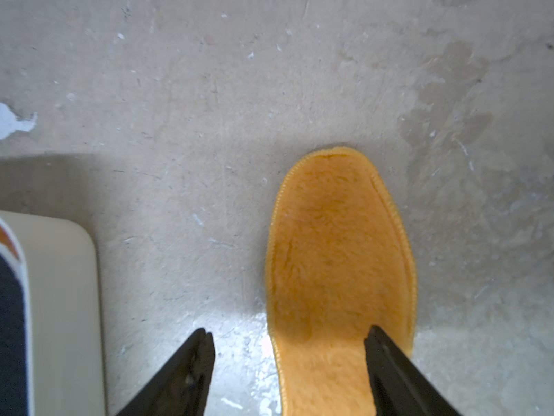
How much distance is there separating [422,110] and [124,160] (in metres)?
0.170

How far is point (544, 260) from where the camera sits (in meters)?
0.117

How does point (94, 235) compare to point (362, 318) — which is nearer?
point (362, 318)

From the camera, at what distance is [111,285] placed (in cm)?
13.9

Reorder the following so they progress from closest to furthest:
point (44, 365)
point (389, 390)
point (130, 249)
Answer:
point (389, 390), point (44, 365), point (130, 249)

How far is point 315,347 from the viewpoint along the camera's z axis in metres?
0.118

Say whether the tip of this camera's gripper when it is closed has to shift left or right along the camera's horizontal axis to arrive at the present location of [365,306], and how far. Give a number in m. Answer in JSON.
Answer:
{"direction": "right", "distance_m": 0.040}

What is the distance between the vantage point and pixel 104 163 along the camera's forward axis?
0.460 feet

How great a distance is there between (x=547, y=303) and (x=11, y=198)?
12.08 inches

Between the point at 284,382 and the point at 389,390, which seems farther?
the point at 284,382

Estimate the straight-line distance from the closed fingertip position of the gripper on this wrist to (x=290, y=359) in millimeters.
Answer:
32

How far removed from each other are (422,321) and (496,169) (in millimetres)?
85

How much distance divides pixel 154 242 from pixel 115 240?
2.3 cm

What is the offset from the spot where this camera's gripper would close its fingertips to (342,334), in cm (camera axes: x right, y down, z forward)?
(2.9, 0.9, 2.2)

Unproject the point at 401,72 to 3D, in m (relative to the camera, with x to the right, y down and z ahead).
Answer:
(0.068, -0.069, 0.124)

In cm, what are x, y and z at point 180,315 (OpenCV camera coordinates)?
(-5.5, 5.7, 13.6)

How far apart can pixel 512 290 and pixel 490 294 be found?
11 millimetres

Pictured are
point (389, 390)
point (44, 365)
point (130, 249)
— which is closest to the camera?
point (389, 390)

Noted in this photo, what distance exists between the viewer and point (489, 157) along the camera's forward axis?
120mm

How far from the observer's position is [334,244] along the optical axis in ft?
0.390

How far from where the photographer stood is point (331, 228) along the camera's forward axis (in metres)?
0.120

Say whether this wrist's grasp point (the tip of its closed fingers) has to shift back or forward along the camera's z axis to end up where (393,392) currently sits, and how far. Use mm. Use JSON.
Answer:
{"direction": "back", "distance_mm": 25}

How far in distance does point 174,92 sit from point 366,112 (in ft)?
0.358

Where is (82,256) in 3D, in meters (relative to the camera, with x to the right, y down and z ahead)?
(-0.106, 0.025, 0.131)

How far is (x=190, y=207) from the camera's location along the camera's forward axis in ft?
0.443

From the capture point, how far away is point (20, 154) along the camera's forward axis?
0.145 m

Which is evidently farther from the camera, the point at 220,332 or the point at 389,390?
the point at 220,332
